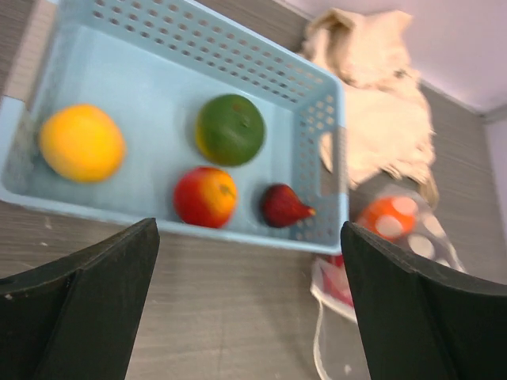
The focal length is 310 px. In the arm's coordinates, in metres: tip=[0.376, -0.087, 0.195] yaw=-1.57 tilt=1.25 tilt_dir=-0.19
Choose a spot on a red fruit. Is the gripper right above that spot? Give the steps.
Red fruit: pixel (282, 209)
Going straight down, the gripper lands at: (156, 258)
Error right in the picture ≈ 0.117 m
Error up in the picture ≈ 0.055 m
Picture right, in the arm's axes = (cos(yaw), sin(yaw)) = (cos(-1.57), sin(-1.57)) = (0.001, -1.000)
Picture up, in the arm's axes = (-sin(yaw), cos(yaw)) = (1.000, 0.001)
Move = error right × picture right + error up × picture up = 0.117 × (0.001, -1.000) + 0.055 × (1.000, 0.001) = (0.055, -0.117) m
New position = tip + move = (0.376, -0.087) + (0.055, -0.117) = (0.431, -0.204) m
Distance to move = √(0.055² + (-0.117)²) = 0.129 m
Lined up (within 0.02 m)? 0.129 ≥ 0.02, so no
